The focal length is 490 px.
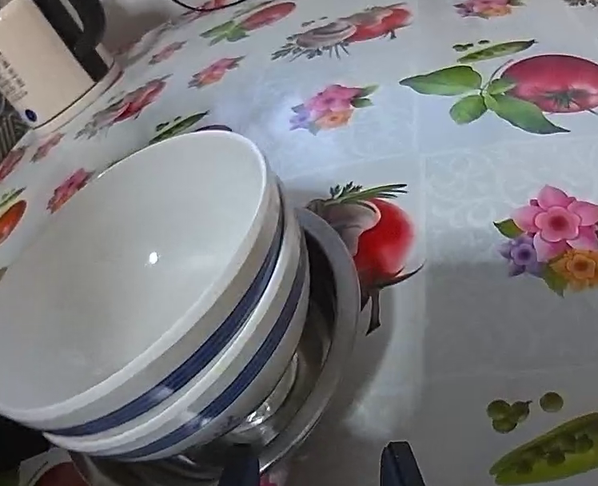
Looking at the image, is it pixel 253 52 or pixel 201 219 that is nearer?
pixel 201 219

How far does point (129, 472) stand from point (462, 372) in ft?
0.396

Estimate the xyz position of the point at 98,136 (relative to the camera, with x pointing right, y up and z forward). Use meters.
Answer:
(-0.203, 0.115, 0.468)

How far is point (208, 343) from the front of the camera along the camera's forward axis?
0.107 m

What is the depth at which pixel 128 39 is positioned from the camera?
765 millimetres

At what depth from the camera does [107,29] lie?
75.6cm

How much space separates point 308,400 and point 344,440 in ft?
0.130

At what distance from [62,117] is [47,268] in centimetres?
47.9

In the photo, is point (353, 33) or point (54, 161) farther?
point (54, 161)

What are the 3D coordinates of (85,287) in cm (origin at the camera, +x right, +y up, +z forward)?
(-7.9, -1.4, 17.0)

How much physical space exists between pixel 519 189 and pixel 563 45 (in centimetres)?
14.6

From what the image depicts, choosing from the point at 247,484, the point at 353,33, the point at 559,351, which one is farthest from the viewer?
the point at 353,33

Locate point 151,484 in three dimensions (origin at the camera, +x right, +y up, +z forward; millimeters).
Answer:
(-48, -75, 138)

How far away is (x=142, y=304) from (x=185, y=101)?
0.291 meters

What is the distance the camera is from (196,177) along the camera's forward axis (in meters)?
0.169

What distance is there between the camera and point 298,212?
19.2 cm

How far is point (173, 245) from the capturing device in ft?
0.580

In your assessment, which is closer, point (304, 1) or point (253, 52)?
point (253, 52)

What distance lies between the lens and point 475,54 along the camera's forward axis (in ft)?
0.971

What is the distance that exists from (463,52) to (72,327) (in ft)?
0.938

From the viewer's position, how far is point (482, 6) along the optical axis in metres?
0.345

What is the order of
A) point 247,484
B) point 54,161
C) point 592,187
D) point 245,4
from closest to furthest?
1. point 247,484
2. point 592,187
3. point 54,161
4. point 245,4

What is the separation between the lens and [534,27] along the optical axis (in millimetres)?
297
